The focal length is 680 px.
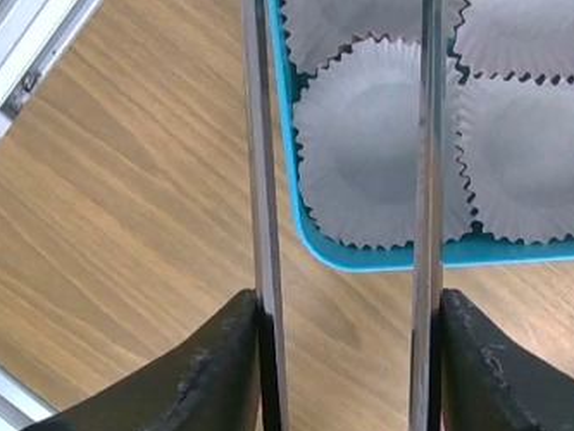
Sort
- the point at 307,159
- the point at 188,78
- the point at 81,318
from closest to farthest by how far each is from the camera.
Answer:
1. the point at 307,159
2. the point at 188,78
3. the point at 81,318

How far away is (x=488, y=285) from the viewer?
0.280m

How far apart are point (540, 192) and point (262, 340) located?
14.4cm

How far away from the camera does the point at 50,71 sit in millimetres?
288

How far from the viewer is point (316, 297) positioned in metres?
0.294

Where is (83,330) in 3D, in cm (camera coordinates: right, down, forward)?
(-9.2, 5.2, 31.7)

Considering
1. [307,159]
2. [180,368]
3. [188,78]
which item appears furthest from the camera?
[188,78]

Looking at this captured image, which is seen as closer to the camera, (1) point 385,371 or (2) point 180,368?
(2) point 180,368

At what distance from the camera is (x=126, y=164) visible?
0.293m

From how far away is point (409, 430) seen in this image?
0.995ft

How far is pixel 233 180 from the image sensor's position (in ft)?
0.940

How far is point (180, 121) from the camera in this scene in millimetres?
284

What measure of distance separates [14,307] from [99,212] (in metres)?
0.064

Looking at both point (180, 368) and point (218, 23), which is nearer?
point (180, 368)

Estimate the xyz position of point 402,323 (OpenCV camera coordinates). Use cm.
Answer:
(5.1, 4.7, 29.1)

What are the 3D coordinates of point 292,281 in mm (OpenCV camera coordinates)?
(3, 29, 294)

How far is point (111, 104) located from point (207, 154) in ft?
0.146

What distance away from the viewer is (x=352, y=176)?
0.271 m

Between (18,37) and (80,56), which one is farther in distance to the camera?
(18,37)

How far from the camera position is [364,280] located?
288 mm

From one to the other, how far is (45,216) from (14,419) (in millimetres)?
104

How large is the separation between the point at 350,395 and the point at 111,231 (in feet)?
0.422

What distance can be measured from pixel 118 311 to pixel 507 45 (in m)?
0.201
